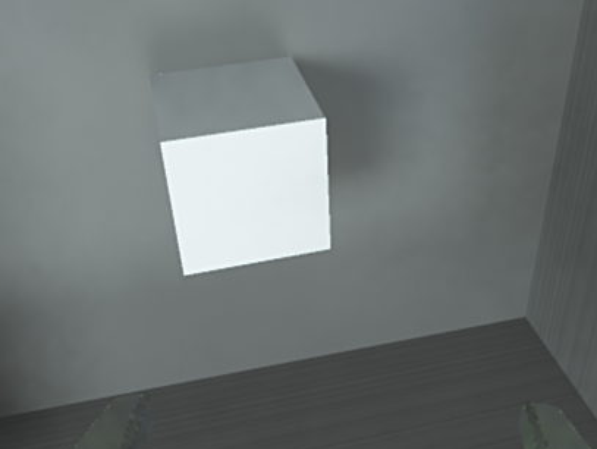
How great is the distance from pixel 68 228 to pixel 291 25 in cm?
8.7

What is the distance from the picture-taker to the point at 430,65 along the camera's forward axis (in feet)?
0.725

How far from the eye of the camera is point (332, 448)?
0.244 metres

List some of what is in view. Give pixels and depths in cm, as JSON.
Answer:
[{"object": "block", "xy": [244, 163], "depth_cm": 18.1}, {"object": "bin", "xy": [465, 182], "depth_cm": 24.8}]

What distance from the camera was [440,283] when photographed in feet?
0.890

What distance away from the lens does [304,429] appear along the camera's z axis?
0.251m

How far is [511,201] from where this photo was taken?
0.844ft

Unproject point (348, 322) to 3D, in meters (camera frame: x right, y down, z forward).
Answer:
(0.018, 0.035, 0.272)

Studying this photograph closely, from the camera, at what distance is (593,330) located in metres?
0.243

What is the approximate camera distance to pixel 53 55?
19.6cm

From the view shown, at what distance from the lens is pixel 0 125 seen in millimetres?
203

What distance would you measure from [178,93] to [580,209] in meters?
0.132

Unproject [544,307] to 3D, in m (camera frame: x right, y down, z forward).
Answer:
(0.090, 0.030, 0.274)
